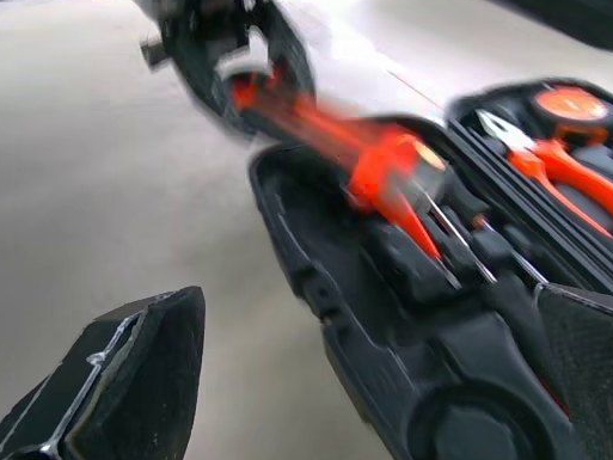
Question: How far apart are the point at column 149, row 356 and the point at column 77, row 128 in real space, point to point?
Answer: 343 millimeters

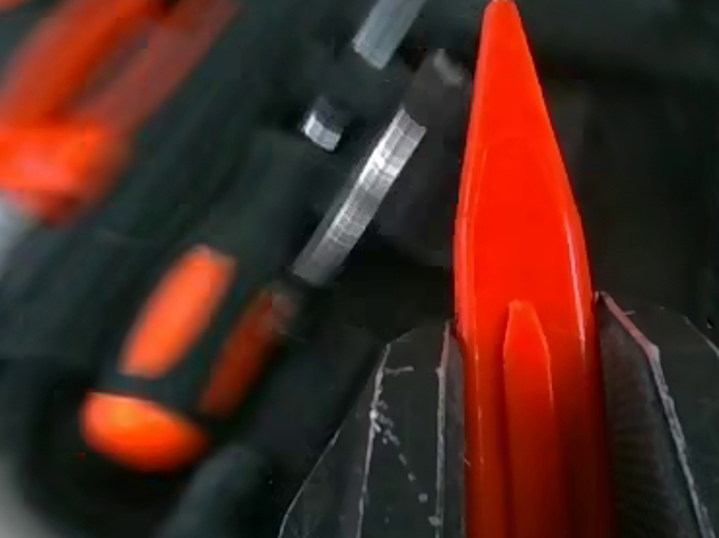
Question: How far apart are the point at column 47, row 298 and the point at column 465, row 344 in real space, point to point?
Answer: 117 millimeters

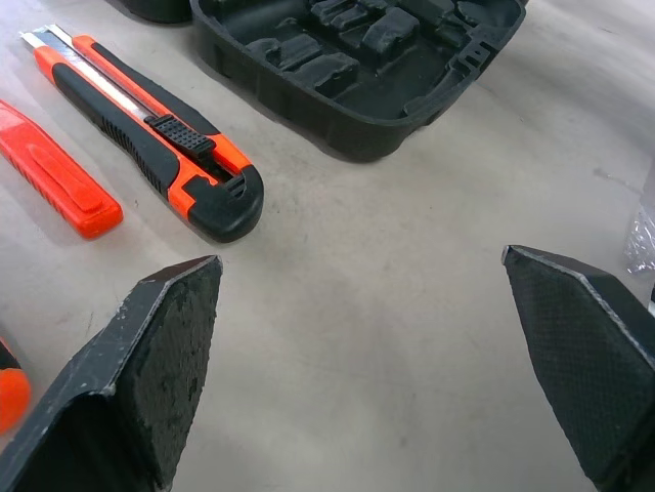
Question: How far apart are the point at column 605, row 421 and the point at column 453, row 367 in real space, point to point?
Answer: 90 millimeters

